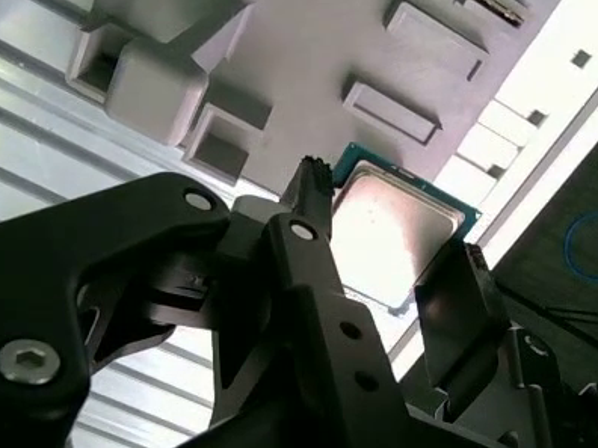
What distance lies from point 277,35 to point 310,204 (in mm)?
229

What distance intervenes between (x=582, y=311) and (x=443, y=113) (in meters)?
1.239

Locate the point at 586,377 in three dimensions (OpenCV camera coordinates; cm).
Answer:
(73.3, 39.2, 144.4)

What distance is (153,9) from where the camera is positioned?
1.115 feet

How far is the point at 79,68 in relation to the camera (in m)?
0.320

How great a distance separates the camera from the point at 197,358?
464mm

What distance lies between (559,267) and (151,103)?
1.325m

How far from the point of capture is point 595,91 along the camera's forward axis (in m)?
0.343

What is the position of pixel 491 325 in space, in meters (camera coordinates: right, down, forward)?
(0.042, 0.022, 0.127)

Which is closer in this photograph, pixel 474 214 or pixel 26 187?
pixel 474 214

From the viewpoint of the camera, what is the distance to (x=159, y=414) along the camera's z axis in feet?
1.622

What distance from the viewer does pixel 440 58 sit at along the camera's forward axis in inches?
12.88

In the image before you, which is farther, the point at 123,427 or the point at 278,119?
the point at 123,427

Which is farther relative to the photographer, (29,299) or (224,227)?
(224,227)

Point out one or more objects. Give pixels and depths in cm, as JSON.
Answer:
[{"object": "cpu", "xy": [391, 228], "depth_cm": 15.2}, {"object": "tray", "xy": [296, 3], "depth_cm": 33.0}]

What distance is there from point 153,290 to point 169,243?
0.013m

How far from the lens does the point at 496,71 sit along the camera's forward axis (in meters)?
0.334

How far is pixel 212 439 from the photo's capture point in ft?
0.236
